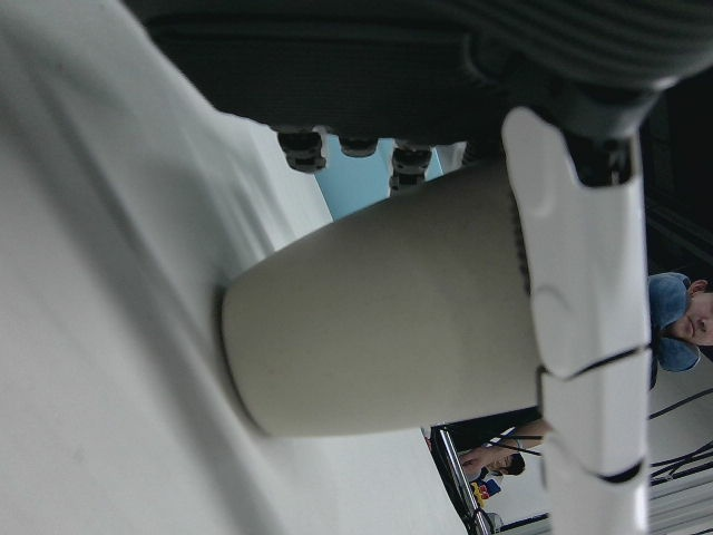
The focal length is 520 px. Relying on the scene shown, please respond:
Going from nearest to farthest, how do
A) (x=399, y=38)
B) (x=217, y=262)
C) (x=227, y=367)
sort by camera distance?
(x=399, y=38)
(x=227, y=367)
(x=217, y=262)

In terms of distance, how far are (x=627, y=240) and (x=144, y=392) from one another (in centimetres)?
9.4

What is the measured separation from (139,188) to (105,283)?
0.039 meters

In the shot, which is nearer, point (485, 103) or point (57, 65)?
point (485, 103)

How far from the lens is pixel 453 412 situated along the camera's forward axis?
13.5 centimetres

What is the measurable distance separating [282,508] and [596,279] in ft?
0.388

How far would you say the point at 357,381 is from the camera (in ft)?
0.436

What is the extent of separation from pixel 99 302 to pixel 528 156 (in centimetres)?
8.5

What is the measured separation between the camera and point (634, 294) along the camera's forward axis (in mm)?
78

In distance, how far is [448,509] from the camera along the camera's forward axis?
60.3cm

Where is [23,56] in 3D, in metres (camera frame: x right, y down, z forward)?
(-0.069, -0.043, 0.107)

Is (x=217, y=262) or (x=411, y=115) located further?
(x=217, y=262)

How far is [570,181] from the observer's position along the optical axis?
2.87 inches

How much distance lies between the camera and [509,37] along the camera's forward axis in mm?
63

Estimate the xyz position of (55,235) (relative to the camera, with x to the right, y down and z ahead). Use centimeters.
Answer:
(-5.7, -0.6, 9.7)

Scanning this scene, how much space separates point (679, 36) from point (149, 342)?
110 millimetres

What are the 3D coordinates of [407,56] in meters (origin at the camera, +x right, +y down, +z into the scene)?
(0.007, -0.031, 0.077)

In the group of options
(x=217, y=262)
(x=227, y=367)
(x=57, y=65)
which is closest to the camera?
(x=57, y=65)

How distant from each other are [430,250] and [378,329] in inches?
0.92

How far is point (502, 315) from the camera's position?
0.393 feet

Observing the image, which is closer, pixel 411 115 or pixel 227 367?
pixel 411 115

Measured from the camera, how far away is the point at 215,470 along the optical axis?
0.404 ft

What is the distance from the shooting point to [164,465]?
0.104 meters
